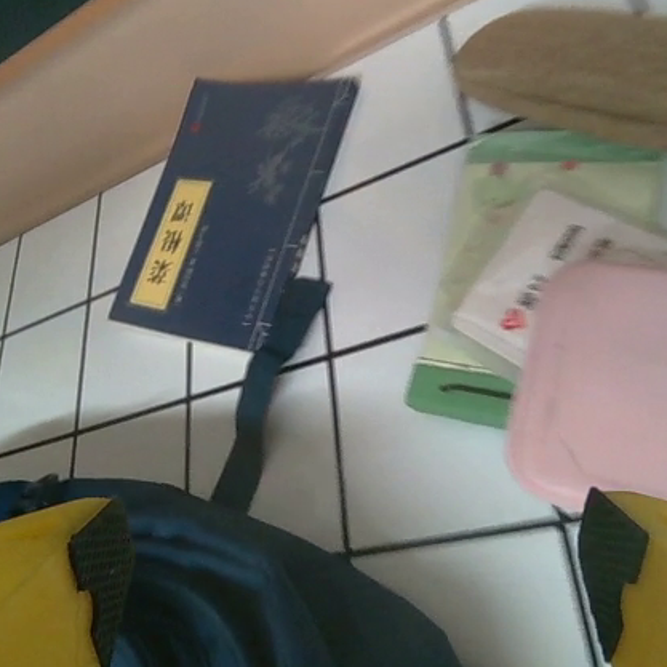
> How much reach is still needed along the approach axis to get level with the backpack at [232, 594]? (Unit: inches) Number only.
3.5
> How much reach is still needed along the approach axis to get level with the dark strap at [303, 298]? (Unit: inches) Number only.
10.0
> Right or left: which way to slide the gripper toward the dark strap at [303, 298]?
left
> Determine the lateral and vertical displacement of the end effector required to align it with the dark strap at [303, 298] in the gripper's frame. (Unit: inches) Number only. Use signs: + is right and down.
(-1.0, 3.5)
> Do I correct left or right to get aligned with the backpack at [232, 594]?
left
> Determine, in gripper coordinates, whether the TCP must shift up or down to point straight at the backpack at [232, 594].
down
